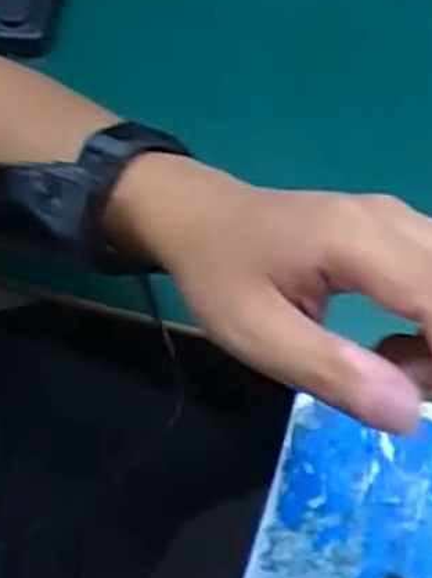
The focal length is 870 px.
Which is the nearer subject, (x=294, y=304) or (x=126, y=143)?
(x=294, y=304)

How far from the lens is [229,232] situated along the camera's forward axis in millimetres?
329

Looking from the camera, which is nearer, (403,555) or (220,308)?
(220,308)

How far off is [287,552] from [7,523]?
0.160 metres

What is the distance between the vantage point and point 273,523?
53.7cm

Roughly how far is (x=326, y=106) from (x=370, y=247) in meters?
0.377

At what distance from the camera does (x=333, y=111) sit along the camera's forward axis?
2.085ft

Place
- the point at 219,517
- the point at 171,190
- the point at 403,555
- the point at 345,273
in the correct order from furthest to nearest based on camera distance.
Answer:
the point at 219,517 > the point at 403,555 > the point at 171,190 > the point at 345,273

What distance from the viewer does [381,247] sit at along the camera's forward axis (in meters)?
0.278

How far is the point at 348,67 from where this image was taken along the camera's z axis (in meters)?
0.638

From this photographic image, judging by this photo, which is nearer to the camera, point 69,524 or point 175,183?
point 175,183

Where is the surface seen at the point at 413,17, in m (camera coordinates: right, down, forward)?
(0.149, -0.204, 0.632)

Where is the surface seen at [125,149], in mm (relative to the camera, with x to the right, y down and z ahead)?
(-40, -62, 387)

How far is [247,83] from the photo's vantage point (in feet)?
2.090

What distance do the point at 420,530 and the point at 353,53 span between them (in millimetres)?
332

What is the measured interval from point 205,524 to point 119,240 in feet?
3.086

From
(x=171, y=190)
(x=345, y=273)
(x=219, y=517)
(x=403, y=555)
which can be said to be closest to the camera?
(x=345, y=273)

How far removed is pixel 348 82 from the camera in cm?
63.5

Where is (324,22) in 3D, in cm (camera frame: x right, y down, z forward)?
(8.3, -20.4, 64.8)

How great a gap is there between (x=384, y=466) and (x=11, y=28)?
1.305 feet

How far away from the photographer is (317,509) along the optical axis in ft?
1.764

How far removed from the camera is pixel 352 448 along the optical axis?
549mm
